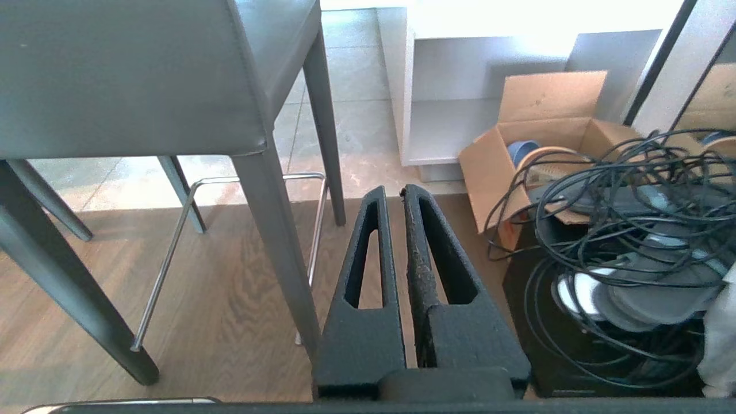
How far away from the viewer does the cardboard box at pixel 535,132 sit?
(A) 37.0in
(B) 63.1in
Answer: A
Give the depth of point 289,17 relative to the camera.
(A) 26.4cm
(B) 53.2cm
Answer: B
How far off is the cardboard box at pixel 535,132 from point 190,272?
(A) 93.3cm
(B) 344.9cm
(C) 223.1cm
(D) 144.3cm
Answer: A
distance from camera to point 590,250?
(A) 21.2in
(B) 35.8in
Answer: A
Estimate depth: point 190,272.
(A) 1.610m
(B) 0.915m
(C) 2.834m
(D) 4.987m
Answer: B
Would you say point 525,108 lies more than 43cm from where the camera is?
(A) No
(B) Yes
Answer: B
